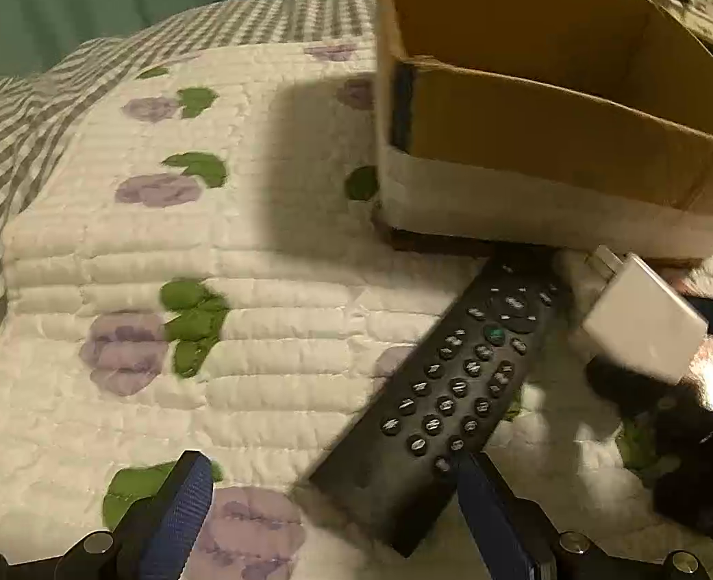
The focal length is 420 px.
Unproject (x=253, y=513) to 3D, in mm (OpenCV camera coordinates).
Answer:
(-35, 76, 127)

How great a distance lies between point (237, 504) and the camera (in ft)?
0.42

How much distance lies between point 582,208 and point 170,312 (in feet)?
0.62

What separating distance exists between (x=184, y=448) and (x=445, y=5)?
0.32 meters

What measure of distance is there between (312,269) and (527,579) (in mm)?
151

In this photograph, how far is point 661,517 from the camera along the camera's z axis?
127 millimetres

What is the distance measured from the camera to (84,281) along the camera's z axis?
6.74 inches

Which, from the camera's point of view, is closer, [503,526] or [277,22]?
[503,526]

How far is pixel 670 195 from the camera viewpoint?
0.500 feet

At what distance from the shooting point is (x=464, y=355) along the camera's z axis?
0.521 ft

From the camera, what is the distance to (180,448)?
14.0 centimetres

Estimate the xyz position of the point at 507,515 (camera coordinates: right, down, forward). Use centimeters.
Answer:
(3.4, 4.8, 7.9)

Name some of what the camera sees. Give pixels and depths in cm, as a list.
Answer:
- black remote control (437,400): 14.5 cm
- cardboard box (554,107): 12.8 cm

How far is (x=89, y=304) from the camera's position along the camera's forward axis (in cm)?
16.9

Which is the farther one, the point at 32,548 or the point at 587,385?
the point at 587,385

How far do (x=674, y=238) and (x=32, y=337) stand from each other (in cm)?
33.2

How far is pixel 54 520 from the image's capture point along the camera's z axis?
4.07 inches

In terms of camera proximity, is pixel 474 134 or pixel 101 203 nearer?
pixel 474 134
